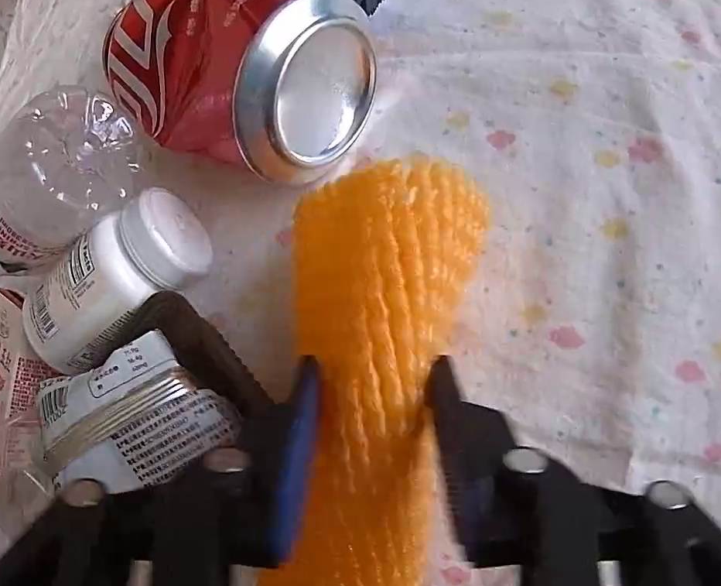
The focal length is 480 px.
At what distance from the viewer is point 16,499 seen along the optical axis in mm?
185

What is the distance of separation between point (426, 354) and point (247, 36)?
96 mm

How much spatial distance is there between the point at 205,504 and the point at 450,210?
8.3 cm

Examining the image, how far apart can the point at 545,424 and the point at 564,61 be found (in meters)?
0.122

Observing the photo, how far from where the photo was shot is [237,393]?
0.461 feet

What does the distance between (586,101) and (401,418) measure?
0.119 meters

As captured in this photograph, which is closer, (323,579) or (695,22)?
(323,579)

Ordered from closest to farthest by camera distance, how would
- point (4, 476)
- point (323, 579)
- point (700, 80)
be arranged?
1. point (323, 579)
2. point (700, 80)
3. point (4, 476)

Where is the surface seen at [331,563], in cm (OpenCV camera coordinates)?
(-0.7, 6.4, 10.0)

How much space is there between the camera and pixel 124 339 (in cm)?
16.0

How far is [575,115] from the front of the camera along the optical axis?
0.457 ft

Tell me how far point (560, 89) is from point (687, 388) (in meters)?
0.106

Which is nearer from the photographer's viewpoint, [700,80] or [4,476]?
[700,80]

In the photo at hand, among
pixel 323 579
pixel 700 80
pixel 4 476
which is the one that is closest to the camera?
pixel 323 579

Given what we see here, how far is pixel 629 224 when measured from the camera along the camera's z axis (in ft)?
0.420

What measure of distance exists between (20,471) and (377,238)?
22.4 cm

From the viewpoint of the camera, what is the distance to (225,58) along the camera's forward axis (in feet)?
0.396

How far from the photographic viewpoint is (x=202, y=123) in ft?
0.464

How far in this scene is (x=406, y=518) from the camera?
0.344 ft

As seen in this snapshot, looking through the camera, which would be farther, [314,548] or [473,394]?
[473,394]

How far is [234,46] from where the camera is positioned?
118 mm

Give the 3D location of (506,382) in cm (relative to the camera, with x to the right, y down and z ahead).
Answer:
(4.3, 2.7, 13.6)

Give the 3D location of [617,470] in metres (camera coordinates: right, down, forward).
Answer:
(0.075, 0.054, 0.118)
